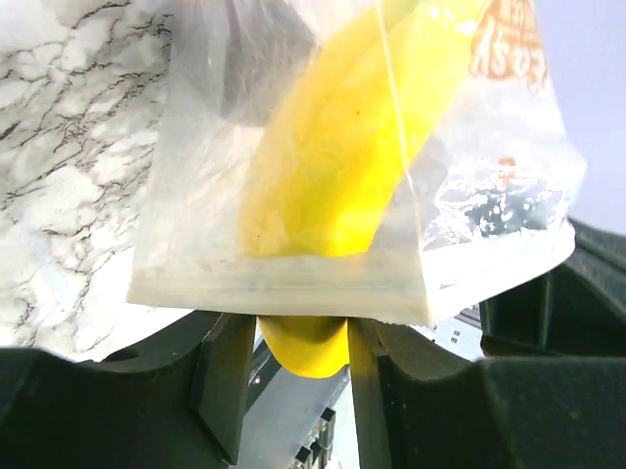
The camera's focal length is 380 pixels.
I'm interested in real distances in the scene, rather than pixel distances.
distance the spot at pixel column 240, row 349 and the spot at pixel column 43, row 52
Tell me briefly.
17.9 cm or so.
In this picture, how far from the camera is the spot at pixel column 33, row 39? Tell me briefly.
Close to 17.7 cm.
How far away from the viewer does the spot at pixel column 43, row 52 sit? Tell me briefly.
Looks like 18.3 cm.
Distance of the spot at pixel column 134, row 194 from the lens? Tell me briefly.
It's roughly 25.7 cm from the lens.
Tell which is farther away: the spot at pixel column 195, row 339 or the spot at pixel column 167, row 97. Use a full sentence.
The spot at pixel column 167, row 97 is the farther one.
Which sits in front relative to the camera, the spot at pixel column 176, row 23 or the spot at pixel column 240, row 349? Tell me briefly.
The spot at pixel column 240, row 349, I think.
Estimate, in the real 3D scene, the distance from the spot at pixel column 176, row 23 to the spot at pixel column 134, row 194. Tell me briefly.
That's roughly 11.3 cm.
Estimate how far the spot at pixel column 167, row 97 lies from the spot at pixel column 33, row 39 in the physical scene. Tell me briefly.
The distance is about 8.2 cm.
